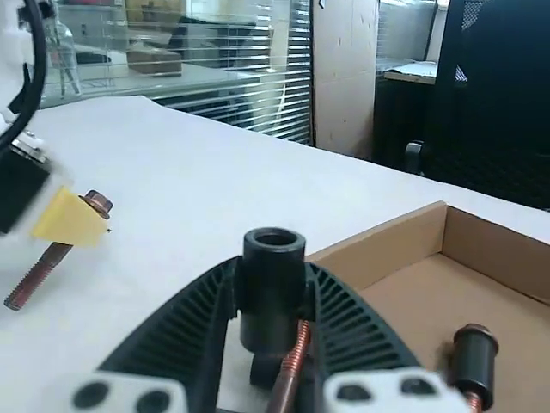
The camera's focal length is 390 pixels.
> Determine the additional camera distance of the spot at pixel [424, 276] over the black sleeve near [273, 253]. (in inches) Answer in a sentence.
The spot at pixel [424, 276] is more remote from the camera than the black sleeve near [273, 253] by 5.9 inches.
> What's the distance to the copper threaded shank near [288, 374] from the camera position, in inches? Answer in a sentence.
From the lens, the copper threaded shank near [288, 374] is about 6.2 inches away.
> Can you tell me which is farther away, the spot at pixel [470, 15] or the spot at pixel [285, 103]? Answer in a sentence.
Between the spot at pixel [470, 15] and the spot at pixel [285, 103], the one lying at greater depth is the spot at pixel [285, 103].
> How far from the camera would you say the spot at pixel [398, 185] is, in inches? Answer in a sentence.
The depth of the spot at pixel [398, 185] is 16.4 inches.
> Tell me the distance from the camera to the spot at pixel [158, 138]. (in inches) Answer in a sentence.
The spot at pixel [158, 138] is at a depth of 19.6 inches.
